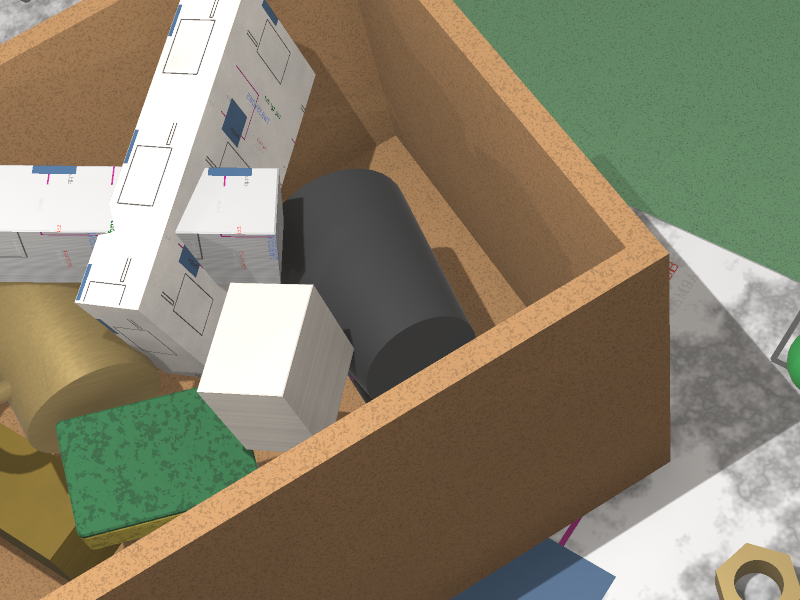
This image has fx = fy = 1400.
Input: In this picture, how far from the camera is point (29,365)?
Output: The camera is 68.2 centimeters from point (29,365).
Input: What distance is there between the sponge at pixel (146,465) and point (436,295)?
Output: The distance is about 16.3 centimeters.
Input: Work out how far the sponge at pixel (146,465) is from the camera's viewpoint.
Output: 67.5 centimeters, roughly.
